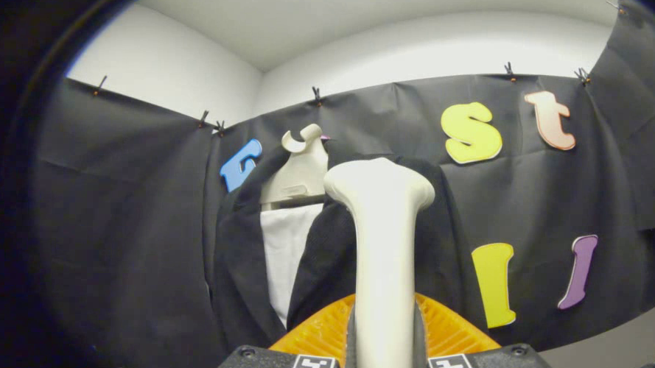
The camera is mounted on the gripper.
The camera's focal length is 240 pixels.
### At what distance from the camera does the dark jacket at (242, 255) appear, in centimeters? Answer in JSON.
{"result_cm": 31.7}

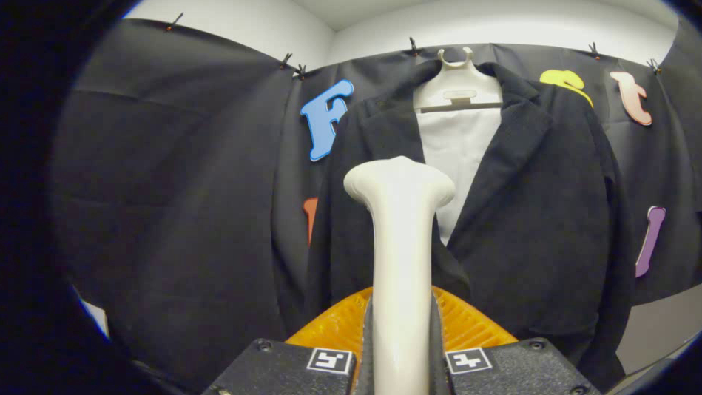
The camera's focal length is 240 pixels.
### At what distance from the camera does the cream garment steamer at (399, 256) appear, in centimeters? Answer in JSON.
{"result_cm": 11.7}

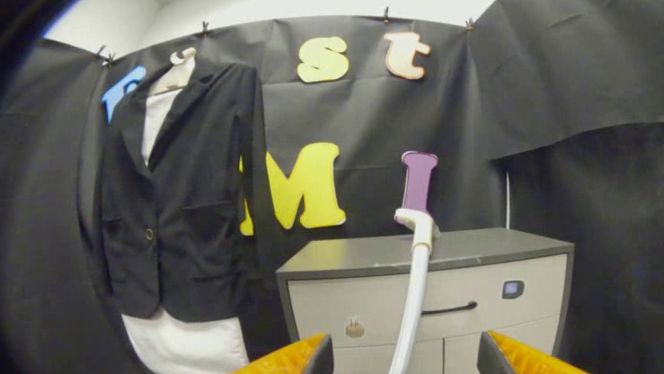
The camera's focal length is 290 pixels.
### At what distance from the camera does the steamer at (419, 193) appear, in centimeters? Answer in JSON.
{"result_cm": 98.8}

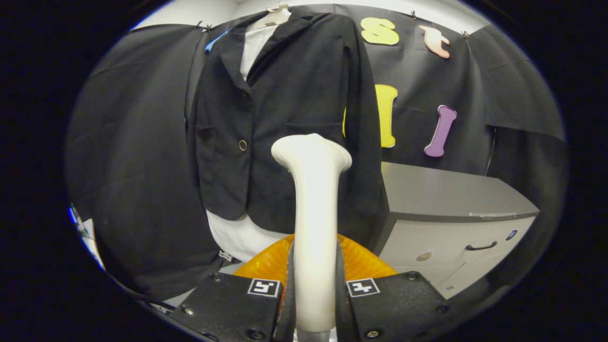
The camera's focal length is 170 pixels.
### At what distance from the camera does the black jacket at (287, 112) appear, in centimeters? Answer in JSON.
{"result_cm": 29.0}

